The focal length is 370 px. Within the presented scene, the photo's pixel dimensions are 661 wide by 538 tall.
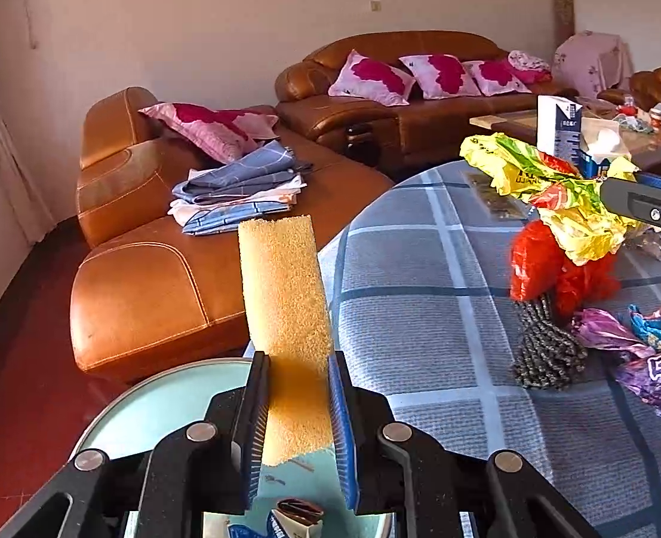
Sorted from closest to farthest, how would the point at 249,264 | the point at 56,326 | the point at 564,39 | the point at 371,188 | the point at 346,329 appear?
the point at 249,264, the point at 346,329, the point at 371,188, the point at 56,326, the point at 564,39

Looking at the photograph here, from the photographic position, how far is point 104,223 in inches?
39.66

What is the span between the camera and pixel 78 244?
2.032 m

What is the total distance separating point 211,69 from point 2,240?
1766mm

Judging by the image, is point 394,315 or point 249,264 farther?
point 394,315

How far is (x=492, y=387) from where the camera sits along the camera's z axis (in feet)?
0.654

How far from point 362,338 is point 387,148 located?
179.2 cm

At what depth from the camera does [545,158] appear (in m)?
0.173

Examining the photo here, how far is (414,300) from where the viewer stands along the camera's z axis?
27.7cm

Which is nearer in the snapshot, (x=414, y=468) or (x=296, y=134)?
(x=414, y=468)

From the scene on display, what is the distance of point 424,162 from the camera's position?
1983 mm

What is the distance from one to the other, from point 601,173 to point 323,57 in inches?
90.13

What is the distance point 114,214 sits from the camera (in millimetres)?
1012

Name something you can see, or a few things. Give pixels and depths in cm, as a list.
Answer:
- basin (154, 406): 25.3 cm
- counter (446, 310): 26.4 cm

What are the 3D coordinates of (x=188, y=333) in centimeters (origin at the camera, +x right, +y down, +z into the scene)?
(-31.3, 14.5, 77.1)

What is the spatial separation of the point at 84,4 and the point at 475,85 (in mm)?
2723

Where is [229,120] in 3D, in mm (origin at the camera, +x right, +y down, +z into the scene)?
(-455, -688, 1563)

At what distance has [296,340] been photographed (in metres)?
0.122
